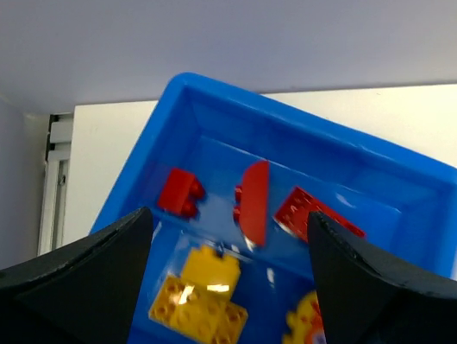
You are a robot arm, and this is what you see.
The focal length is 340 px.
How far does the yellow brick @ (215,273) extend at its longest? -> 33 millimeters.
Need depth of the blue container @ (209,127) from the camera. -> 269 millimeters.
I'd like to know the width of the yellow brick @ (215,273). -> 20 millimeters.
